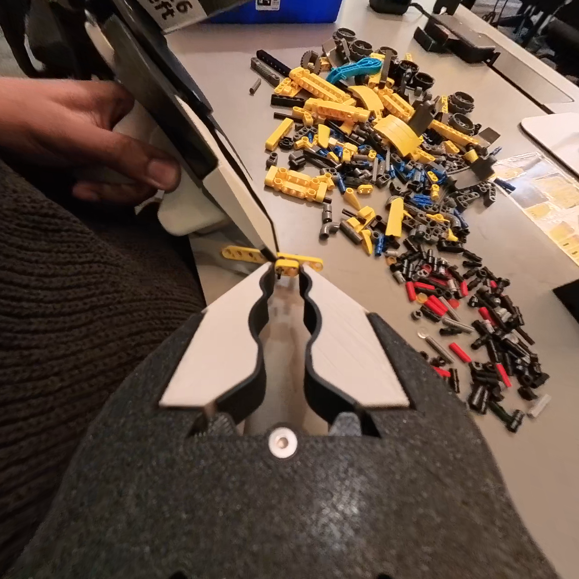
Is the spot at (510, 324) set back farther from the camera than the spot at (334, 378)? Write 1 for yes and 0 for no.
1
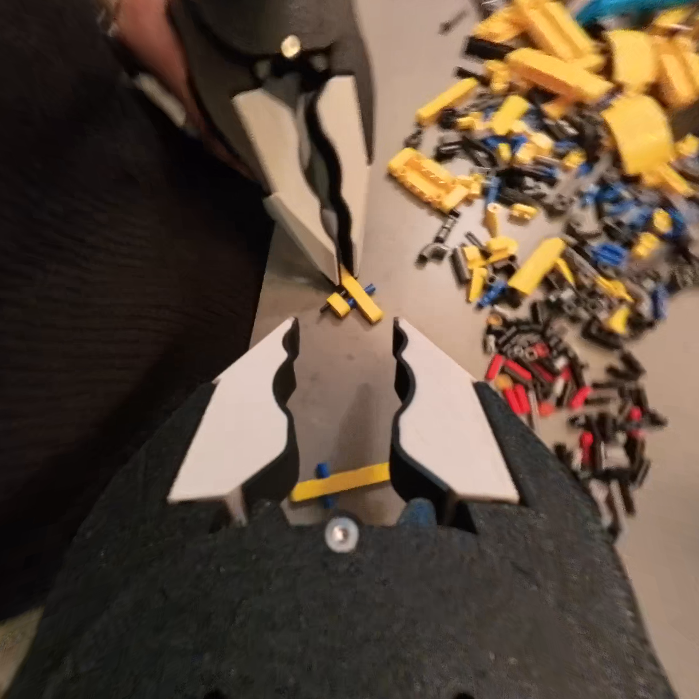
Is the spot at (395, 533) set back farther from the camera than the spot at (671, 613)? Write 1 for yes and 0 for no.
0
